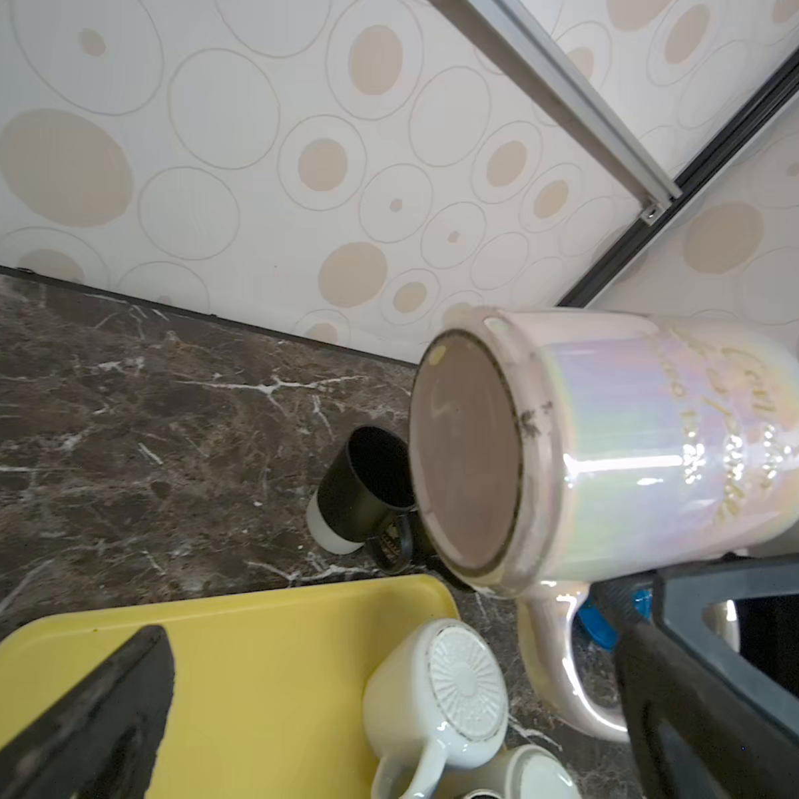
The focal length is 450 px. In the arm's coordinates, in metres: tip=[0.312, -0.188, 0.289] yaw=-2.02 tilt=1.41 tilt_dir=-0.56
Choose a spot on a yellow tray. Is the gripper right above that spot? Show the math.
Yellow tray: pixel (279, 656)
Where the gripper would land: below the image
Offset right in the image ≈ 0.074 m
Offset up in the image ≈ 0.121 m
Image right, in the arm's axes = (cos(yaw), sin(yaw)) = (cos(-2.02), sin(-2.02)) = (-0.434, -0.901)
Image up, in the arm's axes = (-sin(yaw), cos(yaw)) = (0.901, -0.434)
Move = offset right × image right + offset up × image up = 0.074 × (-0.434, -0.901) + 0.121 × (0.901, -0.434) = (0.077, -0.119) m
New position = tip + move = (0.312, -0.188) + (0.077, -0.119) = (0.389, -0.307) m
Length of the move = √(0.077² + (-0.119)²) = 0.142 m
Lined up (within 0.02 m)? 0.142 ≥ 0.02, so no
